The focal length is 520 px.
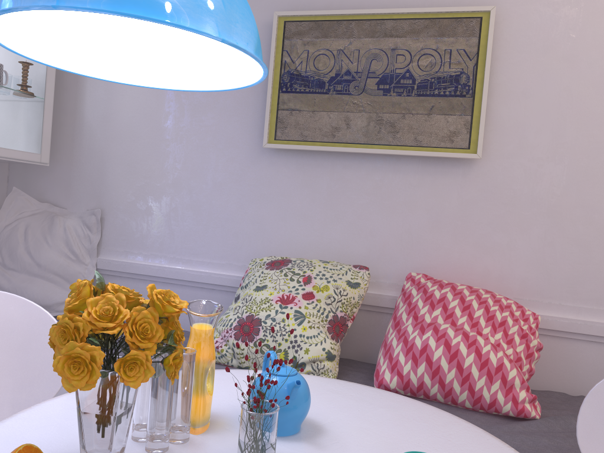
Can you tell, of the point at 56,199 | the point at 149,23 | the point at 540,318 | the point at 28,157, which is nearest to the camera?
the point at 149,23

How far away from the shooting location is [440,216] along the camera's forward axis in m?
2.28

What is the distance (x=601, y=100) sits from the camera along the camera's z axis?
2102 mm

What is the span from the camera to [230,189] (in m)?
2.56

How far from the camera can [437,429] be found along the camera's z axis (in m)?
1.24

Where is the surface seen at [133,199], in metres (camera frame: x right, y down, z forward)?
(-0.88, -0.14, 2.72)

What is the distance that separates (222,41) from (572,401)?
1.86 meters

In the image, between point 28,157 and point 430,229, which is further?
point 28,157

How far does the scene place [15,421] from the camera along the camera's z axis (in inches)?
43.1

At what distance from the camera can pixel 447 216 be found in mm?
2272

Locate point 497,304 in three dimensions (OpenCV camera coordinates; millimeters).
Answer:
(742, 296, 1984)

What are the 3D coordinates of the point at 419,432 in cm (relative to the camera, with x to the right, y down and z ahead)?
(27, 48, 122)

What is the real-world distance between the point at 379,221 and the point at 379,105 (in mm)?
513

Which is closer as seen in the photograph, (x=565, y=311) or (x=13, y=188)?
(x=565, y=311)

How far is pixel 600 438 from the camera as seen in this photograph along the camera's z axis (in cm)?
127

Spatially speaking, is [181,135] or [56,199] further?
[56,199]

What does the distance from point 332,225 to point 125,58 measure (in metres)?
1.29

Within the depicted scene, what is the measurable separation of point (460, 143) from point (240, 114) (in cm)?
104

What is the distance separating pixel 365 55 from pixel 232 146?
0.77 meters

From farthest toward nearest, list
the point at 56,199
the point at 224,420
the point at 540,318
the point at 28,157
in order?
the point at 56,199 > the point at 28,157 > the point at 540,318 > the point at 224,420

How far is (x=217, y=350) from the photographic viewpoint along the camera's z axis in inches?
80.4

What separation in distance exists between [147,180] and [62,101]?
68cm

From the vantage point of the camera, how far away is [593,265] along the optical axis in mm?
2113
